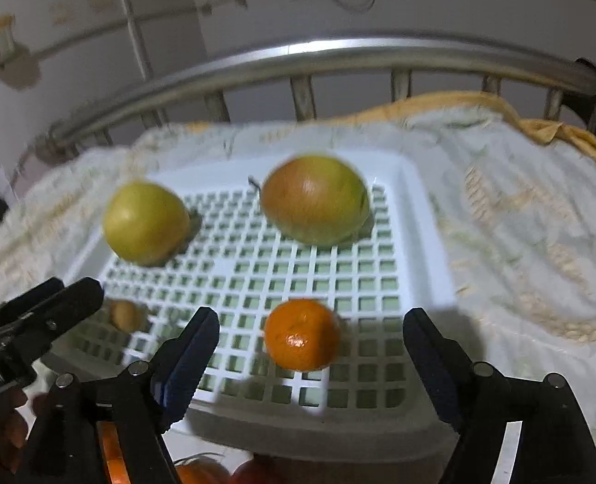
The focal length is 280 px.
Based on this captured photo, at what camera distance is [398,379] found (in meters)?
0.139

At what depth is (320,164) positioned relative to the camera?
182mm

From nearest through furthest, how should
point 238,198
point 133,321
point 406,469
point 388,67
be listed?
point 406,469, point 133,321, point 238,198, point 388,67

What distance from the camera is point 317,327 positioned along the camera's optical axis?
0.138 metres

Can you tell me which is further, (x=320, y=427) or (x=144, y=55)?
(x=144, y=55)

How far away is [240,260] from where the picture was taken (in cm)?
22.4

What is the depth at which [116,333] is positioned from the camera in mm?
186

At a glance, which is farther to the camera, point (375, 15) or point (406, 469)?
point (375, 15)

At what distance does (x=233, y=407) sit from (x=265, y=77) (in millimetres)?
386

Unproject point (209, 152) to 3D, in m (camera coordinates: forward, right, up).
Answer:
(0.336, -0.113, 0.112)

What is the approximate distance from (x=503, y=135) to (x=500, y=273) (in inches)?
8.10

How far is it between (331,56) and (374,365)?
353mm

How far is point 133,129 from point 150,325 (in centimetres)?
45.6

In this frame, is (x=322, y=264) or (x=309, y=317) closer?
(x=309, y=317)

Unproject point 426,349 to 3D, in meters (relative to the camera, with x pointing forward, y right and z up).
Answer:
(0.084, 0.043, -0.036)

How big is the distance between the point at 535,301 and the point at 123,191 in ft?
1.092

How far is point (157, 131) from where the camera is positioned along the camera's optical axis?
413mm

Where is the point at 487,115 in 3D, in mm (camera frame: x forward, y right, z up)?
(302, 263, 176)

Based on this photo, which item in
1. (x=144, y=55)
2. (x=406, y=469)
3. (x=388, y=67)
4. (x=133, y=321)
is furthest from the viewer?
(x=144, y=55)

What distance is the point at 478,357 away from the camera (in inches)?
5.50

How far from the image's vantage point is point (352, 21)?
1.009 m

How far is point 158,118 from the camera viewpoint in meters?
0.429

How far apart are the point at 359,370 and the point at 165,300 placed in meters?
0.153
